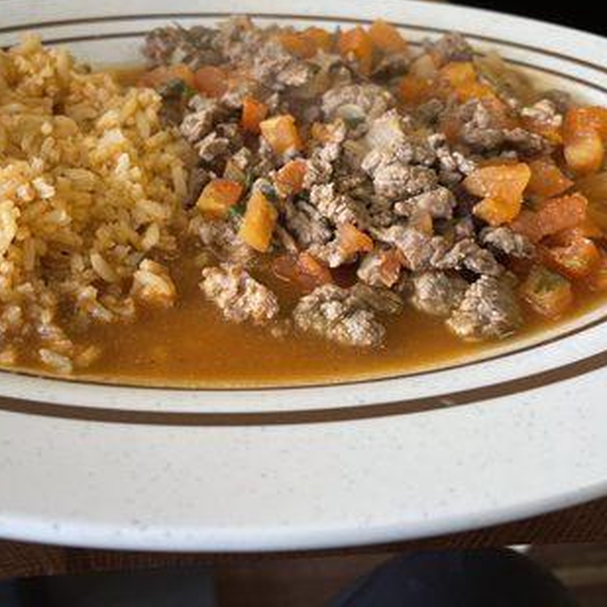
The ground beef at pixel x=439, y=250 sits 41.2 cm from the camera.
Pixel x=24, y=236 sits 39.7 cm from the camera.
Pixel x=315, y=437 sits 33.3 cm from the camera.
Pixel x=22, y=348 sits 37.8 cm from the camera.
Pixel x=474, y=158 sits 44.1 cm from the camera.
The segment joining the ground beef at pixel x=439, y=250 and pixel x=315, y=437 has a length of 9.7 cm.
